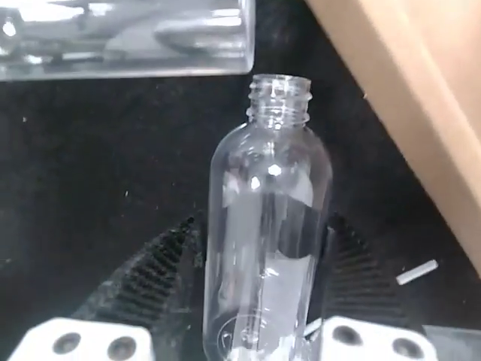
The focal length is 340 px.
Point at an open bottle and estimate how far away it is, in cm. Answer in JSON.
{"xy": [267, 173], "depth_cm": 10.3}
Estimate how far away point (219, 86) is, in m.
0.13
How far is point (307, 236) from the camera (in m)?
0.11
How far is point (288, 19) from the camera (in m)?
0.12
